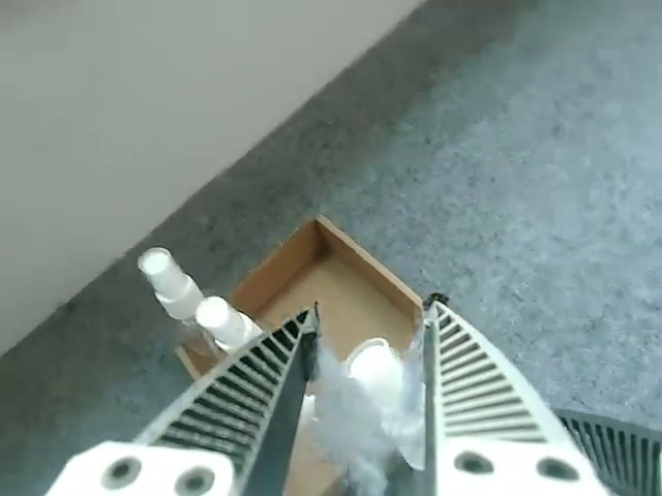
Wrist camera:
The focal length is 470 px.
At what distance from the camera does pixel x=269, y=326 appear?
a: 38.4 cm b: 72.5 cm
a

Which is at less depth: pixel x=79, y=299 or pixel x=30, y=44?
a: pixel x=79, y=299 b: pixel x=30, y=44
b

Please report the distance between the lens and pixel x=103, y=317.
a: 43.8 cm b: 90.2 cm
a

What's the distance to pixel x=470, y=434 from the camera position?
a: 11.5 cm b: 5.5 cm c: 7.9 cm d: 3.8 cm
c

how far is it pixel x=470, y=434 to pixel x=30, y=44
a: 17.3 cm b: 25.4 cm c: 37.4 cm d: 55.1 cm
c

how far apart pixel x=269, y=326 and pixel x=533, y=138
a: 16.6 cm b: 27.7 cm c: 9.9 cm d: 46.3 cm
b

What distance is there between pixel x=103, y=317 and pixel x=79, y=299?
a: 0.9 cm b: 4.1 cm c: 1.9 cm
b

